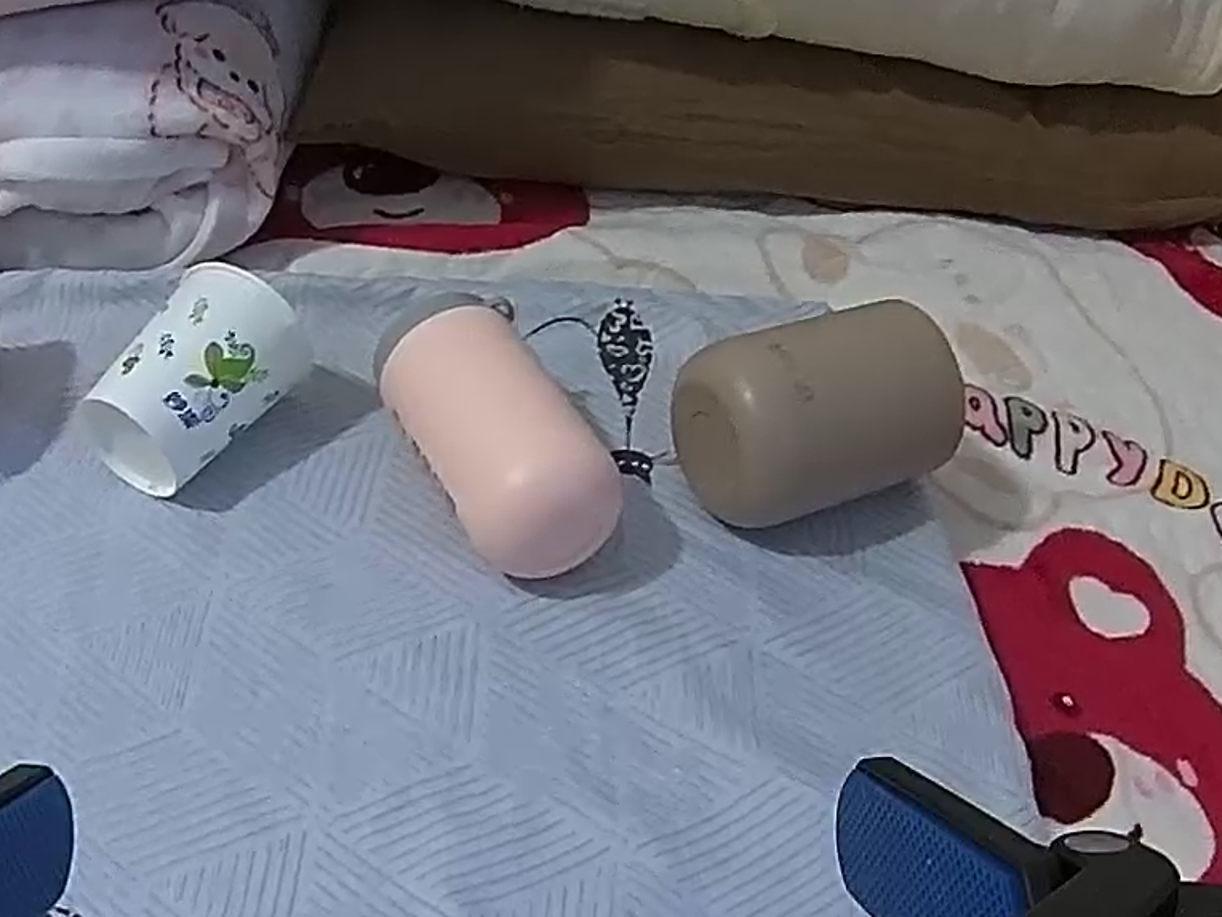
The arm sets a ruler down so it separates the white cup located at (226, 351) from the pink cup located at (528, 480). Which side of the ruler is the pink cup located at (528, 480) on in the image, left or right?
right
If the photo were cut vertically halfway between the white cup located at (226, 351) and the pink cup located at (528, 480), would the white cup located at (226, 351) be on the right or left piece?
left
